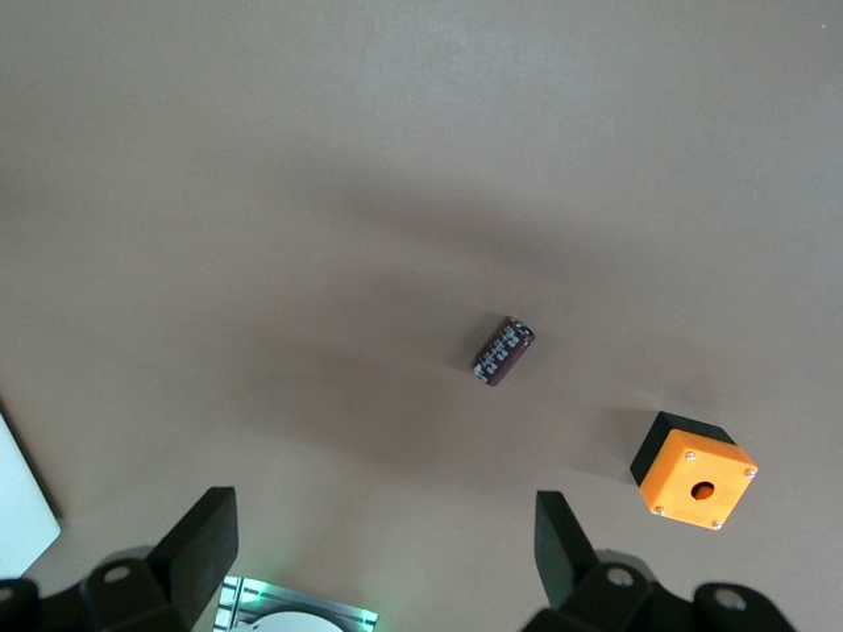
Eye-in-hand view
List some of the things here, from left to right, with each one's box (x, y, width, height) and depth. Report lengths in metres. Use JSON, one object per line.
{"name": "black cylindrical capacitor", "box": [473, 317, 62, 69], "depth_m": 0.461}
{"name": "orange and black box", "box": [631, 412, 126, 119], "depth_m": 0.459}

